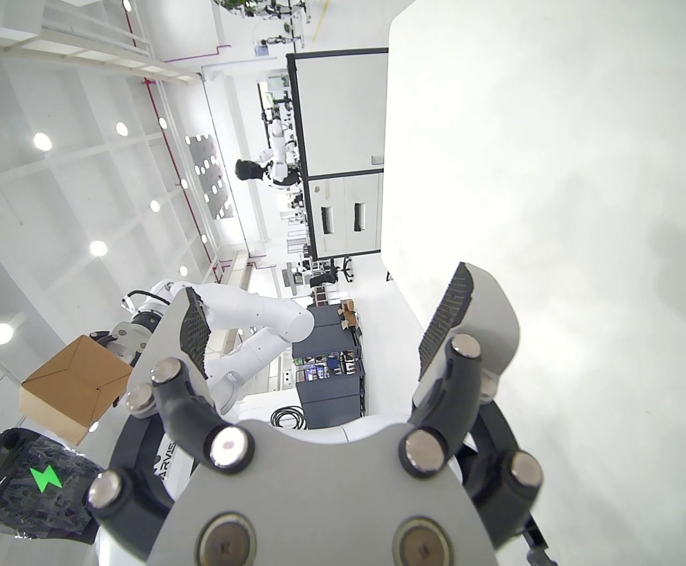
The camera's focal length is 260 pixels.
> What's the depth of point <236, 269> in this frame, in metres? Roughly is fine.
6.12 metres
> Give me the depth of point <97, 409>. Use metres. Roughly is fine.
0.27 metres
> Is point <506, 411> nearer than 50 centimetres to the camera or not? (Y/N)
Y
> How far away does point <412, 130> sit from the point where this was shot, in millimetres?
493 millimetres
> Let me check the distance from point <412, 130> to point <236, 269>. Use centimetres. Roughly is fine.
616 centimetres
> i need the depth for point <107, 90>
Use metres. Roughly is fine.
3.75 metres
